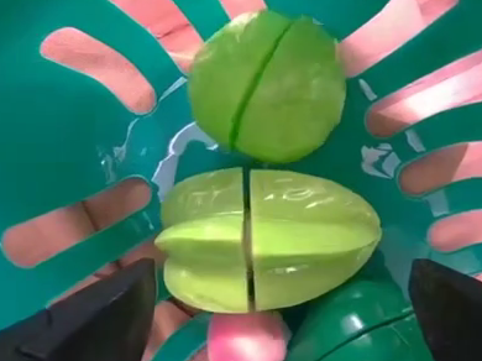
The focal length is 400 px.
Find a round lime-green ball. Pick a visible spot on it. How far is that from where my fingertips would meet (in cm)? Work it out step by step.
Where the fingertips would meet: pixel (293, 279), depth ≈ 11.0 cm
Round lime-green ball: pixel (266, 69), depth ≈ 11.5 cm
Ahead = object depth - fingertip depth = 11.5 - 11.0 = 0.5 cm
Right of the fingertips ≈ -0.7 cm
Down from the fingertips ≈ -5.9 cm
Straight-line distance = √(ahead² + right² + down²) = √(0.5² + (-0.7)² + (-5.9)²) = 6.0 cm
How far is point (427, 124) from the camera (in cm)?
14.8
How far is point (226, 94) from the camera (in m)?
0.119
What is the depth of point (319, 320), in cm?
14.0
